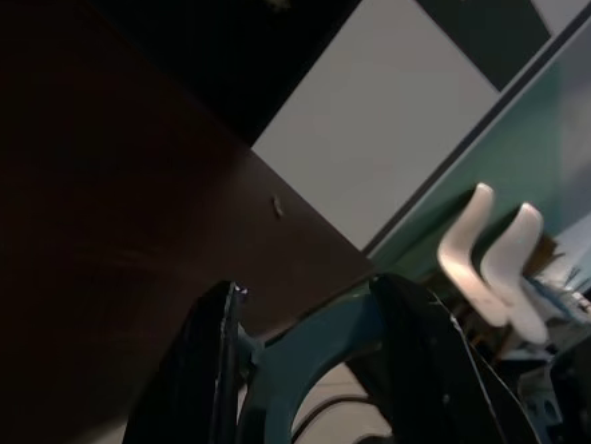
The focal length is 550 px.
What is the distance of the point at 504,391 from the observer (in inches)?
3.09

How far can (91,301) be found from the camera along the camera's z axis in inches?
11.74

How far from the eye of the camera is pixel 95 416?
0.240 metres

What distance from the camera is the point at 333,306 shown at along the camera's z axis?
108 millimetres

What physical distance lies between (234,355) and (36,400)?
7.19 inches

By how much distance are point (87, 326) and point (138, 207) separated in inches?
6.24

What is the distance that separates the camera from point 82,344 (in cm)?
26.9

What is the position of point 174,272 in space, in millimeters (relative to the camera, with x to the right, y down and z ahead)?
(-86, 36, 383)

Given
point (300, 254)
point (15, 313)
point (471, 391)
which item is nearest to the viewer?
point (471, 391)

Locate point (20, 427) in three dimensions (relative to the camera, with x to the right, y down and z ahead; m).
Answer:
(-0.111, 0.083, 0.211)

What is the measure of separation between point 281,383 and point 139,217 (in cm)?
34.2

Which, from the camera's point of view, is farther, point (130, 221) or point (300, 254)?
point (300, 254)

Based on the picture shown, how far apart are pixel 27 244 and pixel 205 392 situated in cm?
26.5

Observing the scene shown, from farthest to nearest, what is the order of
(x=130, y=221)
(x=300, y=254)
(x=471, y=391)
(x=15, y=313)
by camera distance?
(x=300, y=254) → (x=130, y=221) → (x=15, y=313) → (x=471, y=391)

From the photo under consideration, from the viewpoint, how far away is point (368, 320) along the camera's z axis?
104mm

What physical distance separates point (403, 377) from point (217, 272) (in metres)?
0.352

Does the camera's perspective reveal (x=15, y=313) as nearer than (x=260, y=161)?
Yes

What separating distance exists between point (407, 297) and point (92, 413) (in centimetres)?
19.7

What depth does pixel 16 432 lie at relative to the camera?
207 mm

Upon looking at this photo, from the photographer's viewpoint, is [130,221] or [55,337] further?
[130,221]

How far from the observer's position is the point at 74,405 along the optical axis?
237 millimetres

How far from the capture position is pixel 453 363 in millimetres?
80

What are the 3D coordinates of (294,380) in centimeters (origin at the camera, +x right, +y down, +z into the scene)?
(0.0, 2.8, 9.6)
